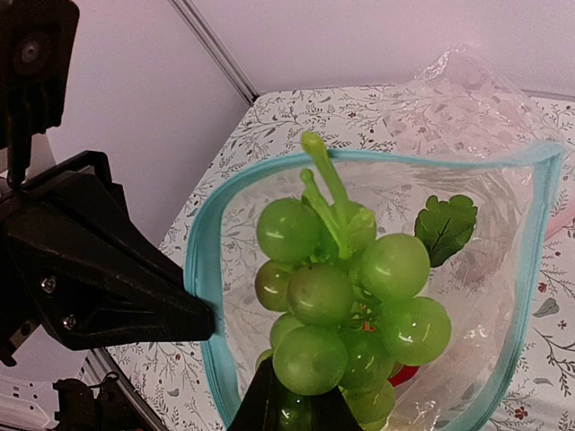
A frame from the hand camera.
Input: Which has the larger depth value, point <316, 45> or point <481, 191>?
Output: point <316, 45>
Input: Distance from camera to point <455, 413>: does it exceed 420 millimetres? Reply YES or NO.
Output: NO
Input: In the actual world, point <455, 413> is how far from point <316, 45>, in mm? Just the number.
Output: 641
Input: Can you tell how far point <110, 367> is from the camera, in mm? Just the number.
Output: 485
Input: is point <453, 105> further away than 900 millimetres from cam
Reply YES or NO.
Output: NO
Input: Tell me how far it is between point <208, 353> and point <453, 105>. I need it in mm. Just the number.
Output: 504
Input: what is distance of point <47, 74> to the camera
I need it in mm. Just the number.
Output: 73
